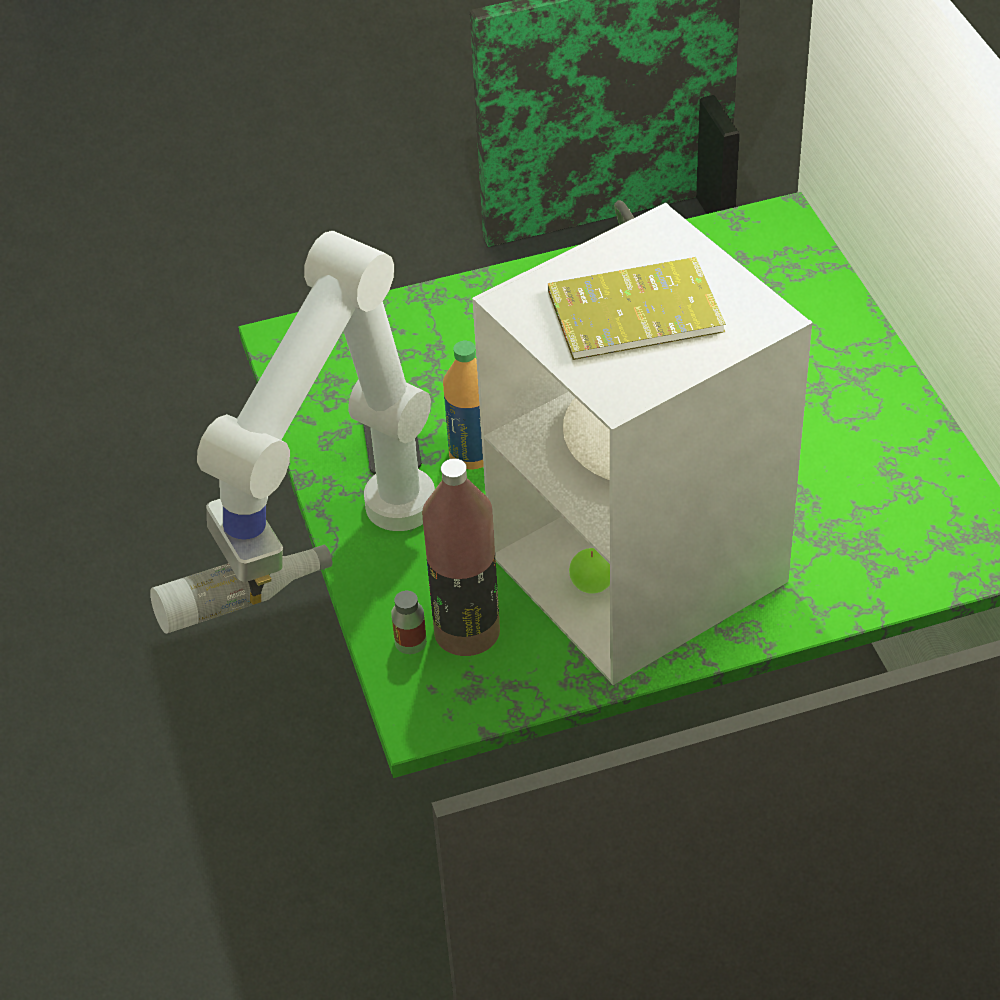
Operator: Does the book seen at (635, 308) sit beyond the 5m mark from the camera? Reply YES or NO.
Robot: NO.
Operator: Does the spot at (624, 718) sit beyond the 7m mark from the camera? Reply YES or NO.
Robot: NO.
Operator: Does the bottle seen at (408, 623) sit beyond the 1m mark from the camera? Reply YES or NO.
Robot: YES.
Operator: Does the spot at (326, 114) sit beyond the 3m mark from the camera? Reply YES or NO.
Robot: YES.
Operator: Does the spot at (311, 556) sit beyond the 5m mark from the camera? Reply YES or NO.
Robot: NO.
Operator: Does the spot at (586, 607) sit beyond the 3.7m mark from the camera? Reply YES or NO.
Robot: NO.
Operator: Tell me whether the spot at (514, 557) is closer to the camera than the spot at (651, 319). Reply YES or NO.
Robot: NO.
